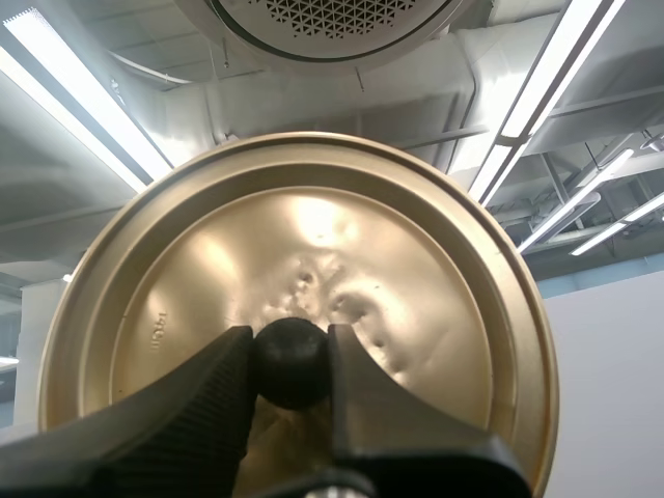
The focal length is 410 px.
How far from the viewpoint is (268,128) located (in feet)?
7.71

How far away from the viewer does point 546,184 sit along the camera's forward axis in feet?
13.71

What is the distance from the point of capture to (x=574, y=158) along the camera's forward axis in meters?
3.84

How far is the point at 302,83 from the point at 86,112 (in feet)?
3.34

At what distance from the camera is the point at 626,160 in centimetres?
338.6

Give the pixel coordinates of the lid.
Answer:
(415,281)

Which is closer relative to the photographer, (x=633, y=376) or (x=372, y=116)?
(x=633, y=376)

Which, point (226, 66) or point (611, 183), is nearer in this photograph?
point (226, 66)

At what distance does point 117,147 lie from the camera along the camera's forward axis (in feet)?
6.03

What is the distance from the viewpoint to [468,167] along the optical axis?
3027 millimetres

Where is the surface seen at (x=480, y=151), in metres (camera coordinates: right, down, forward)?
(1.007, -0.681, 2.863)

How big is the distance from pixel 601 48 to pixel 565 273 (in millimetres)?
3386

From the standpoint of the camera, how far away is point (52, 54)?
134.8 centimetres

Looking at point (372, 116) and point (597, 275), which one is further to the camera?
point (597, 275)

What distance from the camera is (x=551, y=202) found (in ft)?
14.71

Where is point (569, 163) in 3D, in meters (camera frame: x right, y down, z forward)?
(2.236, -0.821, 3.896)

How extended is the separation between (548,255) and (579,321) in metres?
5.06

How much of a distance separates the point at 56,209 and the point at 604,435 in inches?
122.57

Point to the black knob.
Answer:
(292, 365)
